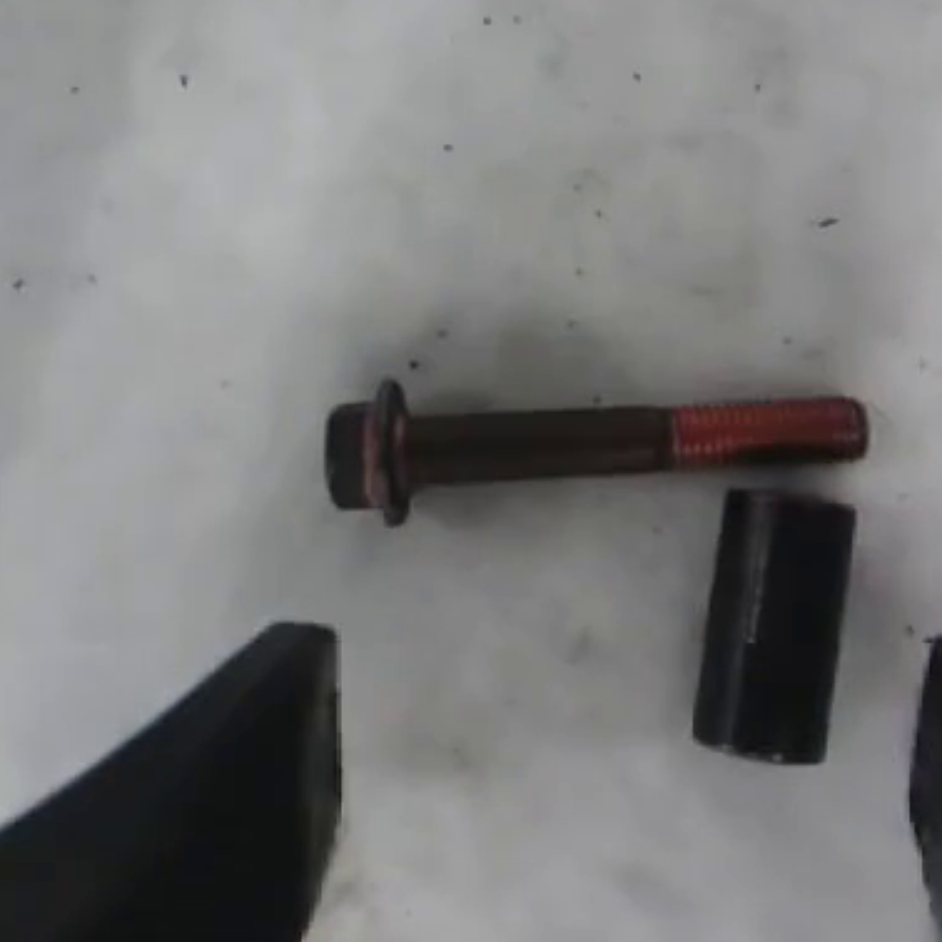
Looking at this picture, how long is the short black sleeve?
Estimated 3.5cm.

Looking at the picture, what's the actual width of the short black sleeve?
Just about 1.8cm.

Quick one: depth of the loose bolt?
About 17.0cm from the camera.

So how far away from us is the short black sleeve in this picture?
16.4cm, roughly.

